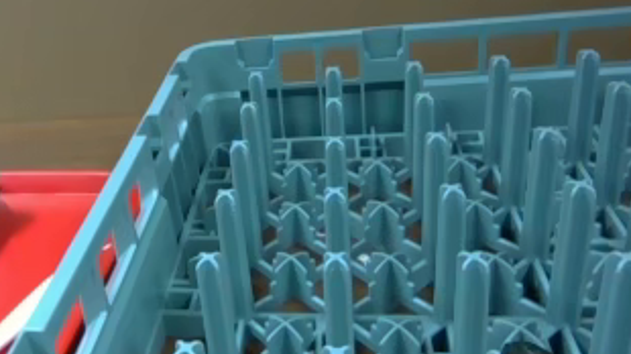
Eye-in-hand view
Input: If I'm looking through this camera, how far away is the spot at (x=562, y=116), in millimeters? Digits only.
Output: 519
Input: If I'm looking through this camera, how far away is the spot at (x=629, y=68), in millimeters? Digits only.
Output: 507
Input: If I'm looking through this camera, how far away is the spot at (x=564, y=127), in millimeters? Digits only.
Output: 520
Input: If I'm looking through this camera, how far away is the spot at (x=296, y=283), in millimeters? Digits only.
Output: 382
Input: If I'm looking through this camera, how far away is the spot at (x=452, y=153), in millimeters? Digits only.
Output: 513
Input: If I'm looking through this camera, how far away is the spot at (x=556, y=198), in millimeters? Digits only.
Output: 407
